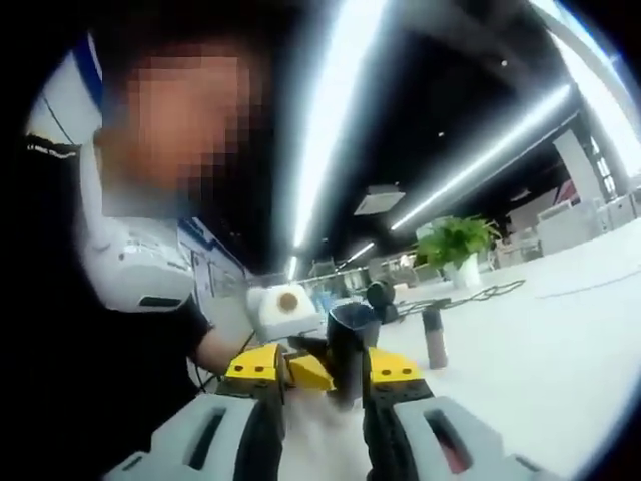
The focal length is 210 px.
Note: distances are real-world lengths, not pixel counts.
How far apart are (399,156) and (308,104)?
1.836 meters

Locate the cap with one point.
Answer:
(351,341)

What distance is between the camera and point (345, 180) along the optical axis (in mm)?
3778

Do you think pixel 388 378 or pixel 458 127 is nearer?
pixel 388 378

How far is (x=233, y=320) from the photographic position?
4.478ft

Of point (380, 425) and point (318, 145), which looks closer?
point (380, 425)

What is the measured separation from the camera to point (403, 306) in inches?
34.37

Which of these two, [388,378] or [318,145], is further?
[318,145]

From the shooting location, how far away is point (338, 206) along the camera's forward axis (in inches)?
185.21

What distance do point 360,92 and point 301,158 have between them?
1324 millimetres

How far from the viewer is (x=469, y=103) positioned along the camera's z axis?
195.0 centimetres

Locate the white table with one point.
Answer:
(541,351)

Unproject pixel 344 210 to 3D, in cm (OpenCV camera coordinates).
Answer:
(29.9, -86.5, 490.2)

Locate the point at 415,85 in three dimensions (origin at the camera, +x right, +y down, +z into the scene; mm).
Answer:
(984, -1907, 1808)

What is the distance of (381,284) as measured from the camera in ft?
2.163

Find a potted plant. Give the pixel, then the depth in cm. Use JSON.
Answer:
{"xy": [456, 246], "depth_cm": 77.0}

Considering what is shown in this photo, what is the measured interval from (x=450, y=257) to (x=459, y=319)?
46.4cm

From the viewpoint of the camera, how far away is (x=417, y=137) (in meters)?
2.748

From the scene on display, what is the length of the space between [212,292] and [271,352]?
13.347 ft

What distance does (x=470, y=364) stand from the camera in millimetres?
192
